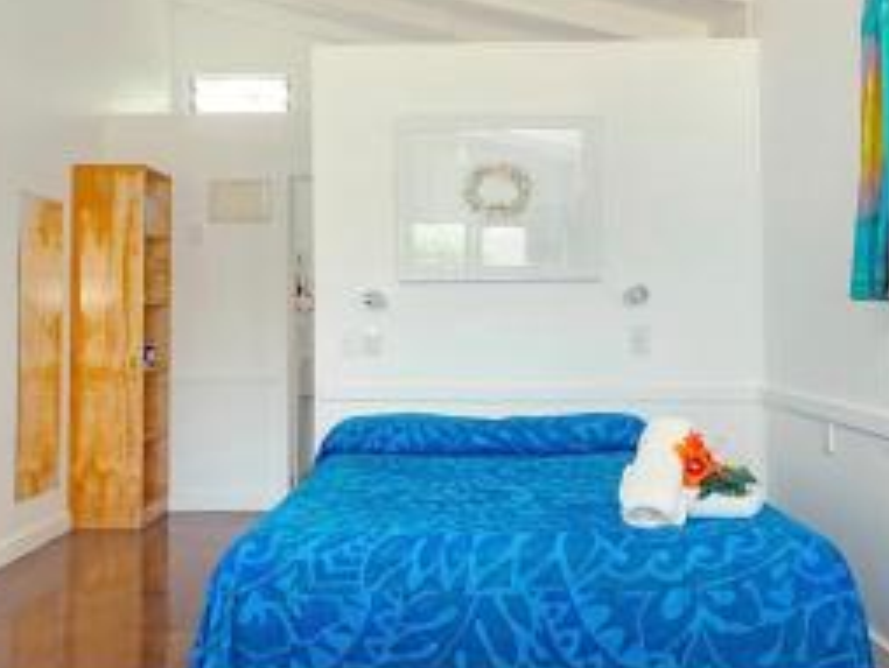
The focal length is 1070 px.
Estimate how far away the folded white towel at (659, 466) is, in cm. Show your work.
Edges: (655, 418), (654, 528)
Real size ≈ 24.3 cm
Apparent size = √((655 - 654)² + (528 - 418)²) = 110 px
Depth = focal length × real size / apparent size = 1070 × 24.3 / 110 = 236.4 cm
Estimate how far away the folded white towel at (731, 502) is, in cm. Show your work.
Edges: (687, 513), (764, 499)
Real size ≈ 17.7 cm
Apparent size = √((764 - 687)² + (513 - 499)²) = 78 px
Depth = focal length × real size / apparent size = 1070 × 17.7 / 78 = 242.8 cm
